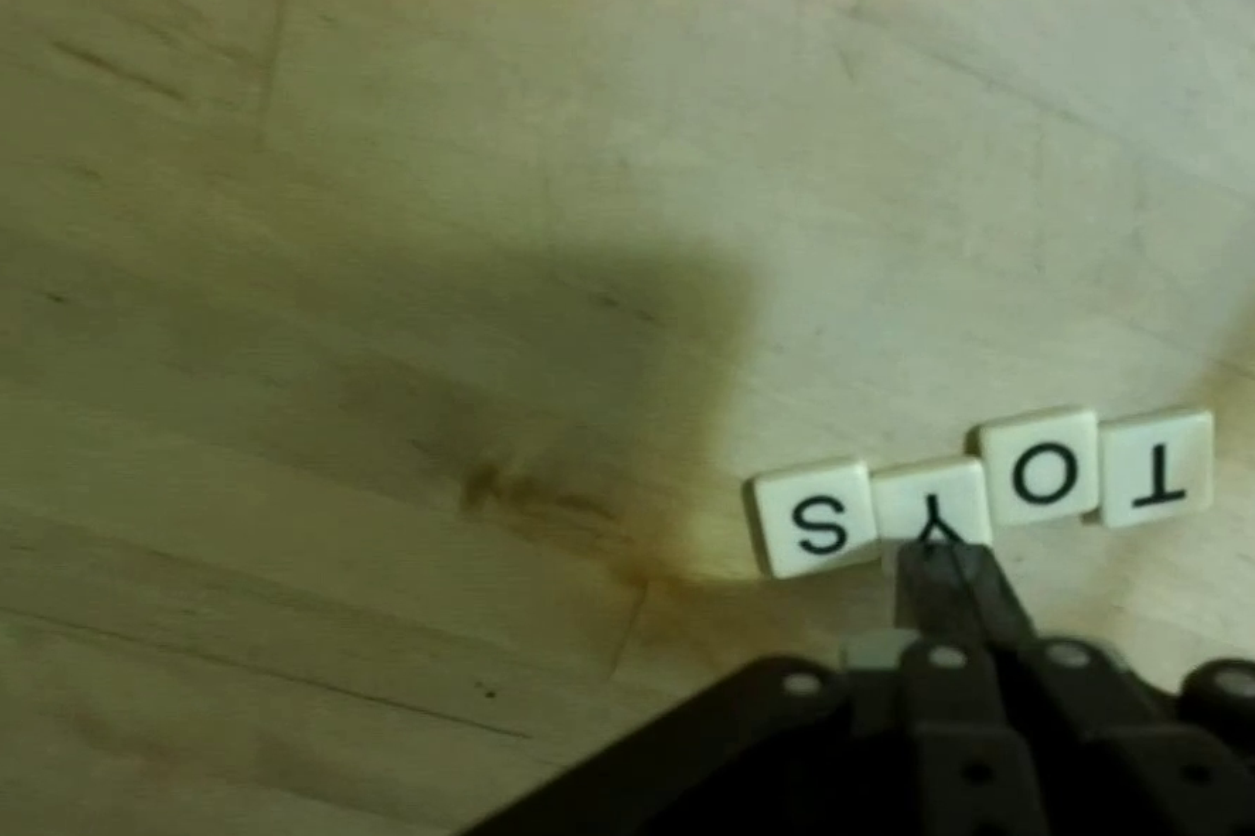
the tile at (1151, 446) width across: 1.9 cm.
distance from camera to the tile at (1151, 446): 16.9 cm.
